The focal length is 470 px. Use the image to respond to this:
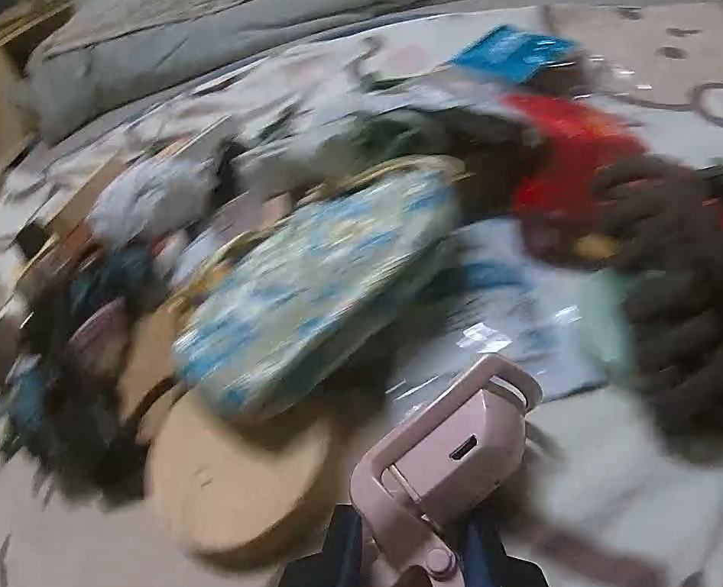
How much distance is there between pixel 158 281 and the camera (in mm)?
198

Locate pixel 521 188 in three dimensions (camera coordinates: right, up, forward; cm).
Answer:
(5.9, 4.2, 17.0)

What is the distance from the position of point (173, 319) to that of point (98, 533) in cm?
9.0

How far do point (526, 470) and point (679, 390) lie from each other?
0.155 ft

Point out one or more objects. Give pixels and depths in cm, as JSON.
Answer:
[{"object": "blue-and-white patterned fabric pouch", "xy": [310, 290], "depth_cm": 15.2}, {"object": "flat round tan wooden lid", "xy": [241, 481], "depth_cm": 12.6}]

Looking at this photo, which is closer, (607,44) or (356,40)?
(607,44)

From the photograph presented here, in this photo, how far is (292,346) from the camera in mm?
127

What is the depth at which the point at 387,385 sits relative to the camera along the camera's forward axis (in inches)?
5.75

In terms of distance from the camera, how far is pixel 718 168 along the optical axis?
9.7 centimetres

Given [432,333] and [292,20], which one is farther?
[292,20]

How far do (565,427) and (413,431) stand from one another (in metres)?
0.047

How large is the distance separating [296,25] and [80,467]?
70.4 cm

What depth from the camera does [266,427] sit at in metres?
0.136

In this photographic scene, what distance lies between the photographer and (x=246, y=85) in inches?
16.42

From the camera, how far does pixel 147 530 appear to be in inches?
5.40

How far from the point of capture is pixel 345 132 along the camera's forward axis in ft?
0.636

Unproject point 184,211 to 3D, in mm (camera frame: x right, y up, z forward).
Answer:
(-92, 46, 234)

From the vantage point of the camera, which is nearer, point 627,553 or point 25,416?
point 627,553
